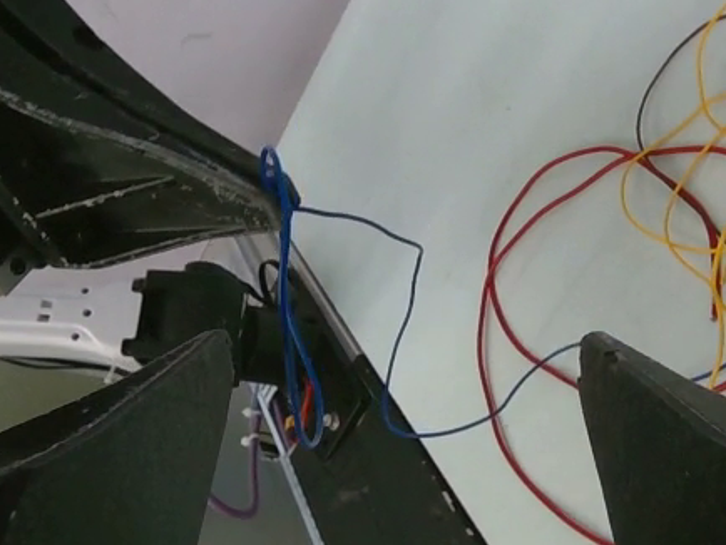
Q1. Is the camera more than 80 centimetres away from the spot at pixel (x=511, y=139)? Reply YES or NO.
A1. NO.

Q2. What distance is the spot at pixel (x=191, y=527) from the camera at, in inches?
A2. 4.8 inches.

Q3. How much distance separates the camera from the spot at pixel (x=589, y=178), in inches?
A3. 14.8 inches.

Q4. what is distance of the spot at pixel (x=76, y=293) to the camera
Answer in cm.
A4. 48.5 centimetres.

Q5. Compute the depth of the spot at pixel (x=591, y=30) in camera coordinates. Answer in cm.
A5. 40.4 centimetres.

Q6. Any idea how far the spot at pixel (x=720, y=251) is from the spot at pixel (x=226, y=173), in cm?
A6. 23.5 centimetres.

